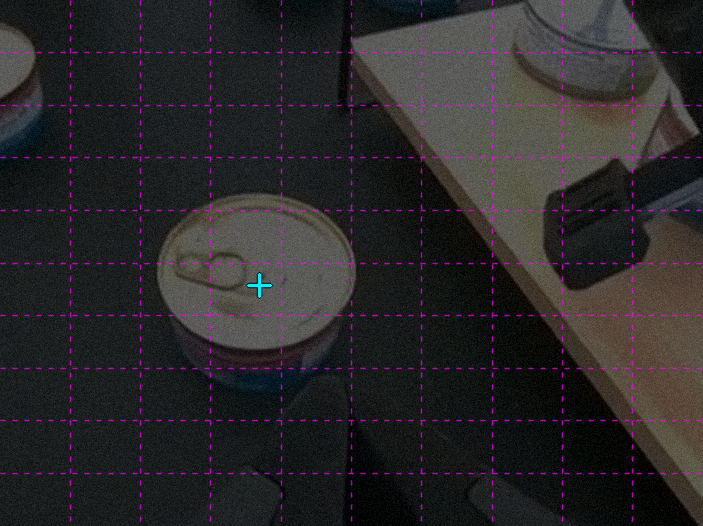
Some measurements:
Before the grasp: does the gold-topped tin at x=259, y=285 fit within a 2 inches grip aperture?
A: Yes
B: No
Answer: B
